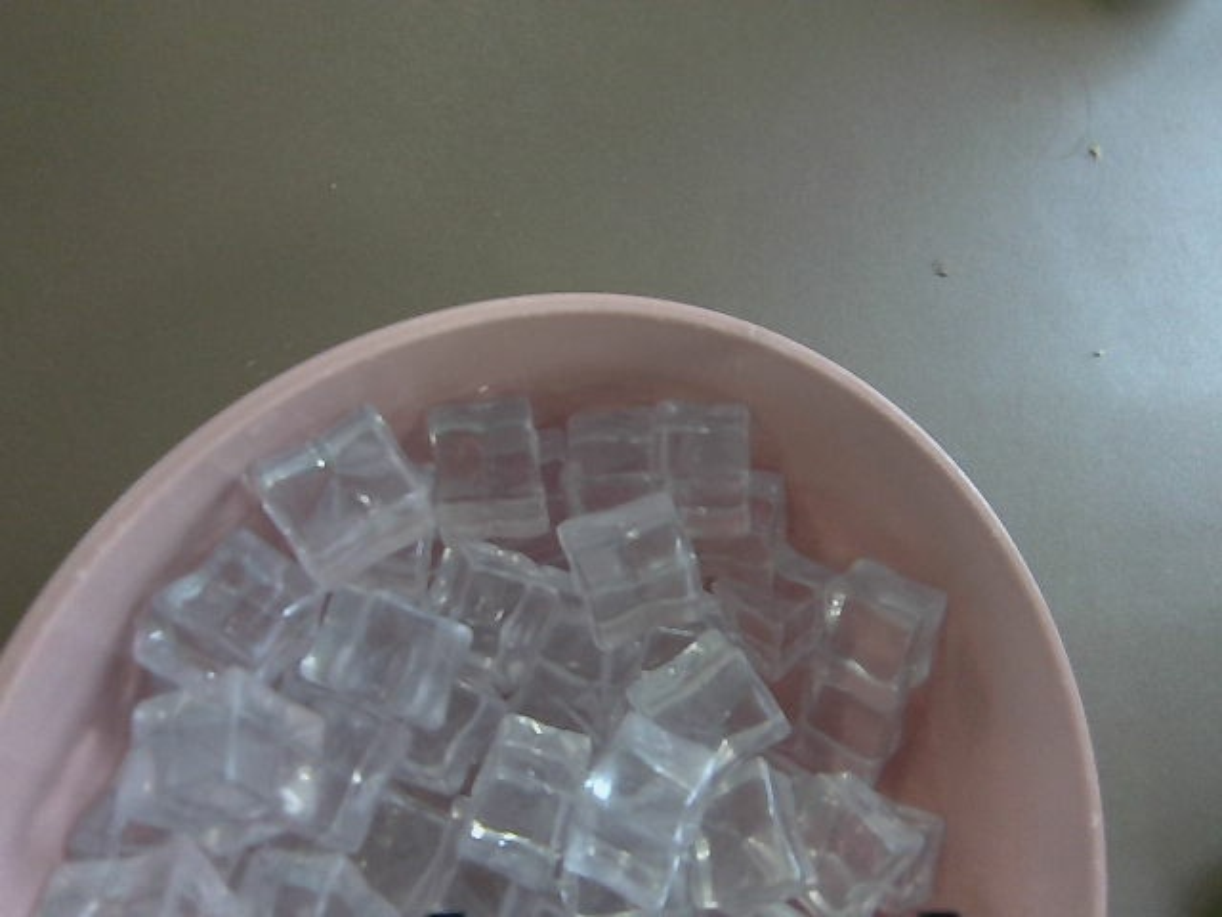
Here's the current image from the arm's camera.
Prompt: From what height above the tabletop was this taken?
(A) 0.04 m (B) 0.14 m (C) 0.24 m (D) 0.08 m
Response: (C)

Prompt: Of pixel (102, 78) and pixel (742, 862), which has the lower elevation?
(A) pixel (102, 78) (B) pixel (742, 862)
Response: (A)

